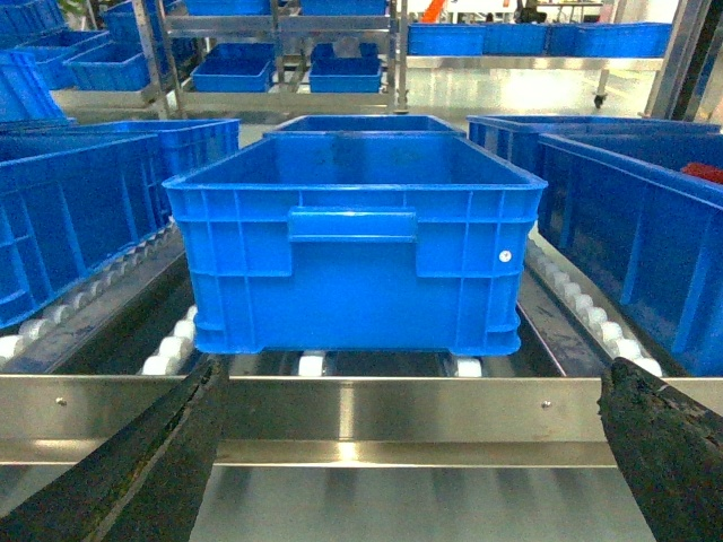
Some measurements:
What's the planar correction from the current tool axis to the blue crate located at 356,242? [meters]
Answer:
It's 0.025 meters left and 0.091 meters down in the gripper's frame.
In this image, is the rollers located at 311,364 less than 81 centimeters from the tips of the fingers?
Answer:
yes
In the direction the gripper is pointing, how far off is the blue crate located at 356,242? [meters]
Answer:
I'd say 0.271 meters.
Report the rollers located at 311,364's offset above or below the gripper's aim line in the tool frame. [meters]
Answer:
The up/down move of the end effector in its own frame that lines it up with the rollers located at 311,364 is 0.210 meters down.
